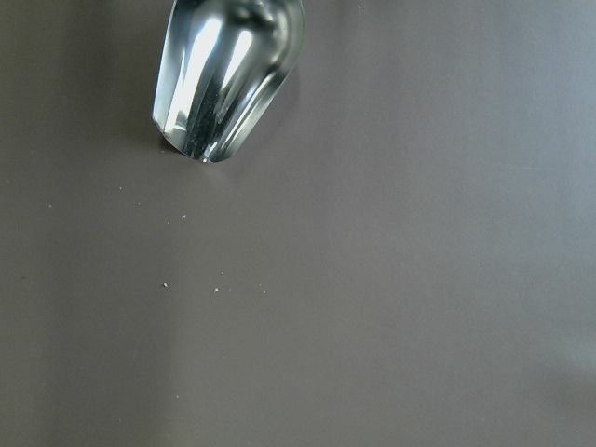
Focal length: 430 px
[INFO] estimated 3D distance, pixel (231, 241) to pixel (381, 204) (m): 0.13
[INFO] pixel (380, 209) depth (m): 0.36
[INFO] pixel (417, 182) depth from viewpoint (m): 0.36
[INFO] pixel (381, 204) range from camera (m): 0.36
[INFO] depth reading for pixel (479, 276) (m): 0.37
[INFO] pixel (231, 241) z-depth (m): 0.35
